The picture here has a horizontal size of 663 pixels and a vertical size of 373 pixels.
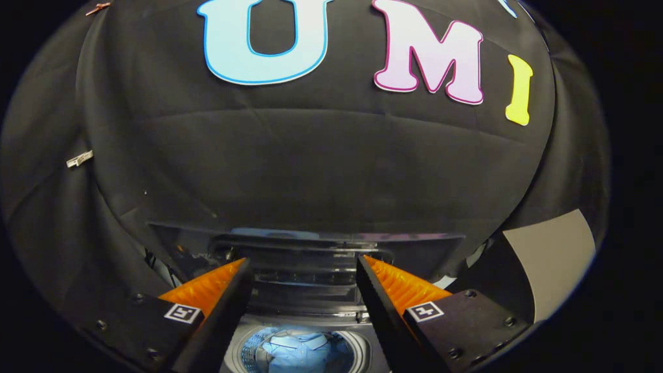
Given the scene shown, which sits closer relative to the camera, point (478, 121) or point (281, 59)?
point (281, 59)

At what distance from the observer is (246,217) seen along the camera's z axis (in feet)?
2.35

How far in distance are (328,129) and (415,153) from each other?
286mm

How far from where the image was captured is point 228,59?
0.39 metres

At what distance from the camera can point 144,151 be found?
1.642 feet

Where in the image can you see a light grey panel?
(552, 261)

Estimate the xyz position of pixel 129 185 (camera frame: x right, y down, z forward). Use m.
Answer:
(-0.763, 0.005, 0.531)

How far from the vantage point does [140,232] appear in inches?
24.02

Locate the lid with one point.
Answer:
(303, 248)

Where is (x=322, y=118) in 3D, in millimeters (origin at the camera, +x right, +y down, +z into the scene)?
(-20, -205, 534)

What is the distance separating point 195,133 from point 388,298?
2.082 feet

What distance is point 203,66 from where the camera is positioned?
390 mm

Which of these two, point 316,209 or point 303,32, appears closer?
point 303,32

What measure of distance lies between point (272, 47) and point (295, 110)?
0.667 ft

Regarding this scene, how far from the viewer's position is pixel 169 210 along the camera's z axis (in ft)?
2.17

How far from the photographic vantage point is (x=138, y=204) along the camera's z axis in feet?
1.92

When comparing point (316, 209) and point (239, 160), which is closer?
point (239, 160)

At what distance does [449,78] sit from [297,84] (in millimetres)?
443

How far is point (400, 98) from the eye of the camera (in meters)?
0.52
